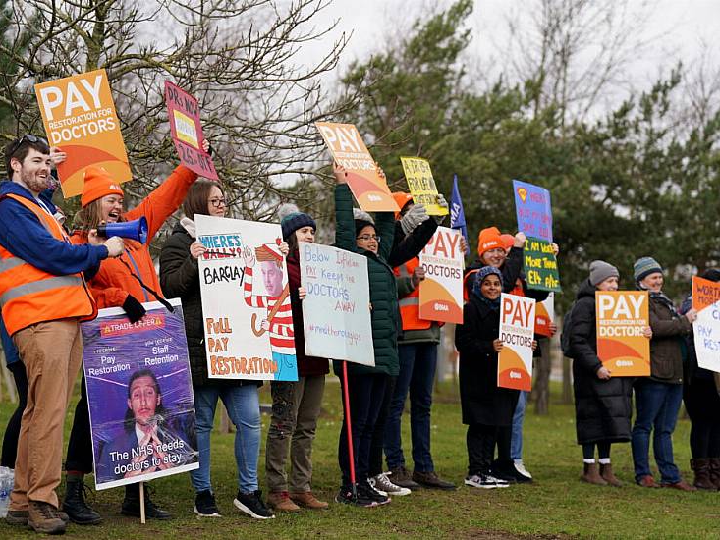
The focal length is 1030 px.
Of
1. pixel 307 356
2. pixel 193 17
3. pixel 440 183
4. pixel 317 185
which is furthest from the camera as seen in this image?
pixel 440 183

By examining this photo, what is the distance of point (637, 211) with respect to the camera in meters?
22.7

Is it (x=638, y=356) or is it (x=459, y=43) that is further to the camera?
(x=459, y=43)

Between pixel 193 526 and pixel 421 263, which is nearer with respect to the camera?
pixel 193 526

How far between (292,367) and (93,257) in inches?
65.5

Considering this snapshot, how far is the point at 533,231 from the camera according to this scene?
33.4 ft

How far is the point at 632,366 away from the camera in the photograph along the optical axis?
31.1 ft

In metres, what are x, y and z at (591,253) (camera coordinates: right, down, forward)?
(4.99, -0.35, 22.18)

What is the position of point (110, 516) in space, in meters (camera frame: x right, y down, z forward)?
(-1.59, 1.57, 6.59)

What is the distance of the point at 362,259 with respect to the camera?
773cm

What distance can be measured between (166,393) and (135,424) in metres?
0.26

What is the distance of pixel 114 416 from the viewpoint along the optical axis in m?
6.12

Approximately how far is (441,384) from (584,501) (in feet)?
80.1

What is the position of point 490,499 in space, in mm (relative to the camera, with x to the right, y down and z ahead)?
(1050, 1842, 8286)

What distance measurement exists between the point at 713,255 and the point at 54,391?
1928cm

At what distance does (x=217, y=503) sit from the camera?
24.1ft

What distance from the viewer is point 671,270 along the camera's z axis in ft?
74.3

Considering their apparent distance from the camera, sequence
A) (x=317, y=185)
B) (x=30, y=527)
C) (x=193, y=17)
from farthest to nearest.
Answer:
(x=317, y=185)
(x=193, y=17)
(x=30, y=527)

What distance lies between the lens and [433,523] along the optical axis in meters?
7.01

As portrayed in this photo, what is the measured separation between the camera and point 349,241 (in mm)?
7744

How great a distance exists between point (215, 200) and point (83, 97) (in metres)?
1.07

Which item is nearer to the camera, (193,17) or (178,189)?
(178,189)

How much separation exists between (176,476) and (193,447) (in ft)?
7.68
